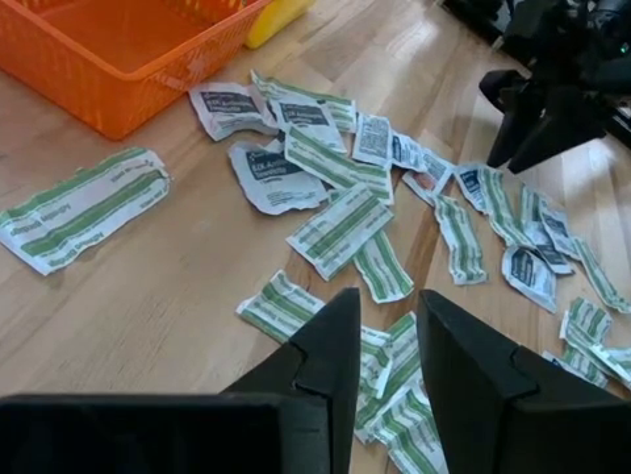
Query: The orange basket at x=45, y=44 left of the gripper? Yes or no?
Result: yes
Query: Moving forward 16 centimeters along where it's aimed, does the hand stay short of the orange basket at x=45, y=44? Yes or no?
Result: no
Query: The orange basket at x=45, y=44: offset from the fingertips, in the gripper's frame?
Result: 14.3 centimeters to the left; 7.3 centimeters up; 10.4 centimeters forward
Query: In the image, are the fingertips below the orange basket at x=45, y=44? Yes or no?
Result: yes
